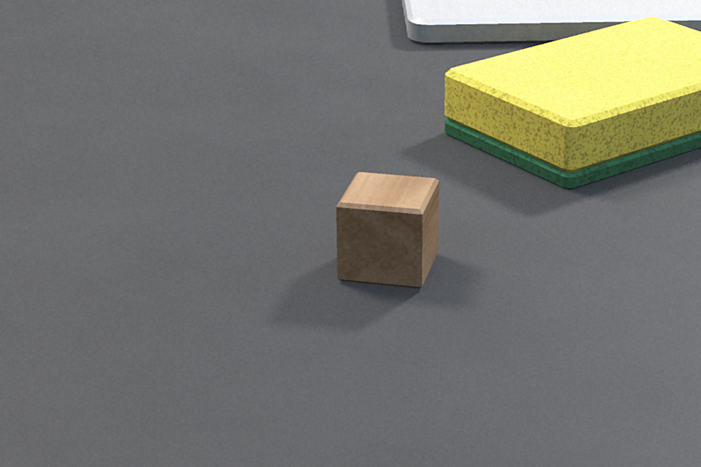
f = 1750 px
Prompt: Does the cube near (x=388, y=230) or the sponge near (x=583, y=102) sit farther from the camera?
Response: the sponge

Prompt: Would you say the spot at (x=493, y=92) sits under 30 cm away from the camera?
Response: no

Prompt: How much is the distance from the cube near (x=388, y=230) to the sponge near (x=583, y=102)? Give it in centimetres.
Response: 11.8 cm

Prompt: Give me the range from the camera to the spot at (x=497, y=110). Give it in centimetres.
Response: 63.5 cm

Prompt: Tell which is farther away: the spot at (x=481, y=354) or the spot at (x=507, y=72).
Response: the spot at (x=507, y=72)

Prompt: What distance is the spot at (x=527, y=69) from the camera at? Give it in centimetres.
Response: 65.4 cm

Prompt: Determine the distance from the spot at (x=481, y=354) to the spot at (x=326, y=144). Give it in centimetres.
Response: 17.2 cm

